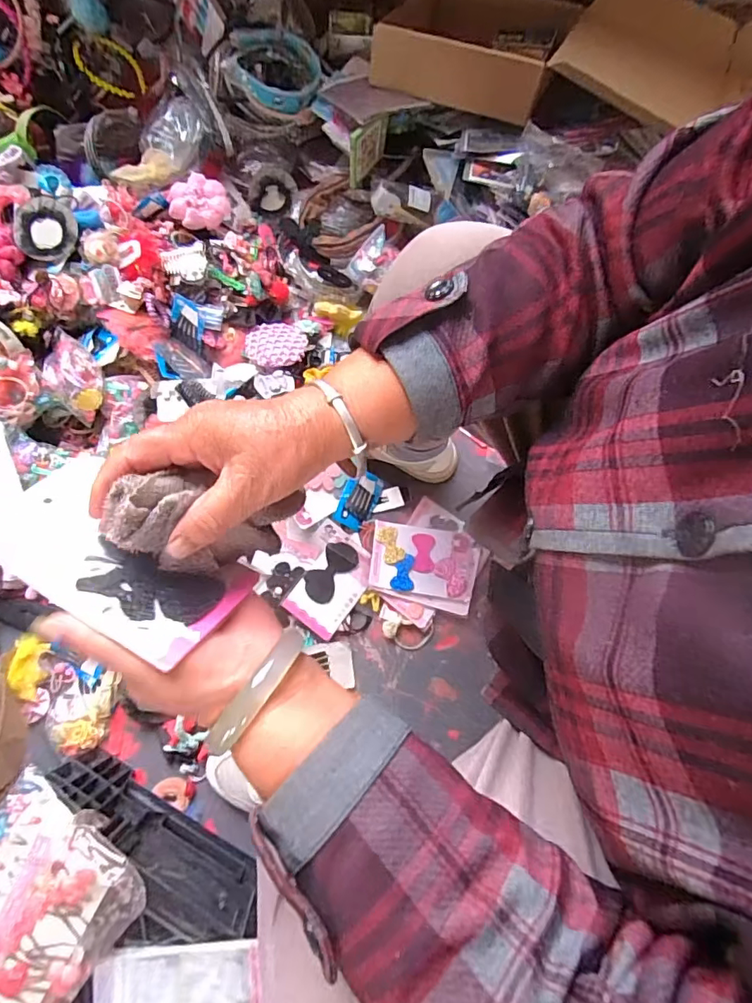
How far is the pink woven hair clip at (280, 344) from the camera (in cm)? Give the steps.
Edge pixels: (244, 347), (307, 346)
Actual size ≈ 10.3 cm
Size in pixels = sqrt((307 - 244)^2 + (347 - 346)^2) = 63 px
Focal length ≈ 510 px
Depth = focal length * actual size / size in pixels = 510 * 10.3 / 63 = 83.4 cm
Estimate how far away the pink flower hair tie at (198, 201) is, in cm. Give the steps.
Edge pixels: (167, 201), (230, 202)
Actual size ≈ 10.6 cm
Size in pixels = sqrt((230 - 167)^2 + (202 - 201)^2) = 63 px
Depth = focal length * actual size / size in pixels = 510 * 10.6 / 63 = 85.8 cm
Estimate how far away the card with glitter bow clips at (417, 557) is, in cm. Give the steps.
Edge pixels: (370, 557), (477, 571)
Actual size ≈ 15.6 cm
Size in pixels = sqrt((477 - 370)^2 + (571 - 557)^2) = 108 px
Depth = focal length * actual size / size in pixels = 510 * 15.6 / 108 = 73.7 cm
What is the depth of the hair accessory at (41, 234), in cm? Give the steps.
Edge pixels: (46, 195), (46, 264)
Actual size ≈ 10.6 cm
Size in pixels = 264 - 195 = 69 px
Depth = focal length * actual size / size in pixels = 510 * 10.6 / 69 = 78.3 cm
